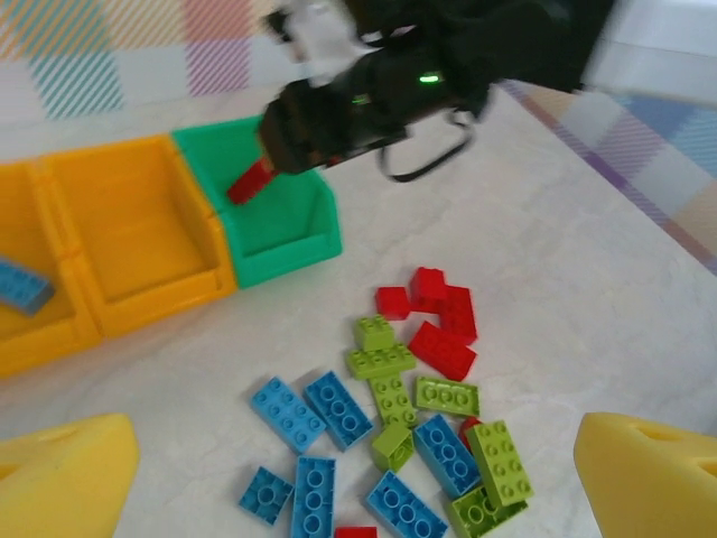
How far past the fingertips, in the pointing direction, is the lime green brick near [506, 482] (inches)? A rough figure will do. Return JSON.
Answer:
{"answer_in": 7}
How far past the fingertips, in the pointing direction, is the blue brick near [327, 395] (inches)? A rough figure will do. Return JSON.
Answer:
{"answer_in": 10}
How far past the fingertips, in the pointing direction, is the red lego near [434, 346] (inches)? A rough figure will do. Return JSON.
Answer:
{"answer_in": 12}
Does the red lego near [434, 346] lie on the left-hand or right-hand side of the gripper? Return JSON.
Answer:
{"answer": "right"}
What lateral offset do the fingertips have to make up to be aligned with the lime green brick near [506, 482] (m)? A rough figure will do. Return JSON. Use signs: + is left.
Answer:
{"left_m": -0.13}
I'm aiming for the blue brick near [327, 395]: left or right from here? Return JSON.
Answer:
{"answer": "left"}
